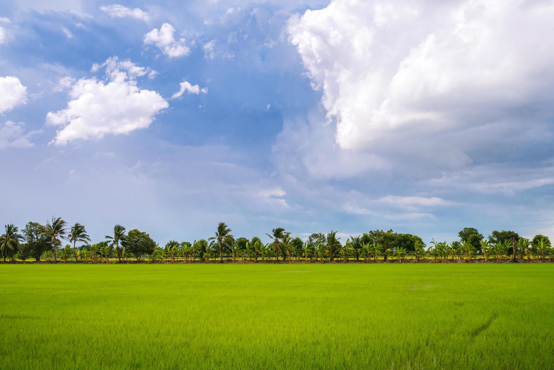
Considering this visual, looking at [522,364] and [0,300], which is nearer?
[522,364]

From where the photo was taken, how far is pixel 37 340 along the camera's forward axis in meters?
8.11

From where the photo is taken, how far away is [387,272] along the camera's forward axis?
1428 inches

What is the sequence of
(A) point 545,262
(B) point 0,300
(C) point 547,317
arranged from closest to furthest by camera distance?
(C) point 547,317 → (B) point 0,300 → (A) point 545,262

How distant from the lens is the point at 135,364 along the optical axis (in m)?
6.29

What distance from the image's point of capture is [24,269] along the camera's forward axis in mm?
49754

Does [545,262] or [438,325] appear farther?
[545,262]

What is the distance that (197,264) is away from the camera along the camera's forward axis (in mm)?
75689

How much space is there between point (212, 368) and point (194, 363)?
51 cm

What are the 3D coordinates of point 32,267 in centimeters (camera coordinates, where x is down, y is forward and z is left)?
(1318, 5912, 3828)

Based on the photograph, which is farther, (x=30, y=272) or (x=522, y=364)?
(x=30, y=272)

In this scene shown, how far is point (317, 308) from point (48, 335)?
7.88 metres

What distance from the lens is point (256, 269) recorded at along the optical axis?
4807cm

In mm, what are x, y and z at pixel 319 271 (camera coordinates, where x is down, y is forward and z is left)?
(10439, 42736, -5216)

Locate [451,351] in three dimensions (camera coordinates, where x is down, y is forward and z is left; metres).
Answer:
(3.21, 6.71, -3.36)

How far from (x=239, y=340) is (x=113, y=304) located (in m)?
8.81

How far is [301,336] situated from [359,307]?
5.26 metres

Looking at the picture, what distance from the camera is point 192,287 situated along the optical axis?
21902mm

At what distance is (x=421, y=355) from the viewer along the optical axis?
6.63 m

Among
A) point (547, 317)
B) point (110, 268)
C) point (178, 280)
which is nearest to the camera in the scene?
point (547, 317)

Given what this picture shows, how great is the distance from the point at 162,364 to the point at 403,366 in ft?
13.3

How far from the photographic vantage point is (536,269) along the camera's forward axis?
40.4m

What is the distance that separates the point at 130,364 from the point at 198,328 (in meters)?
3.09
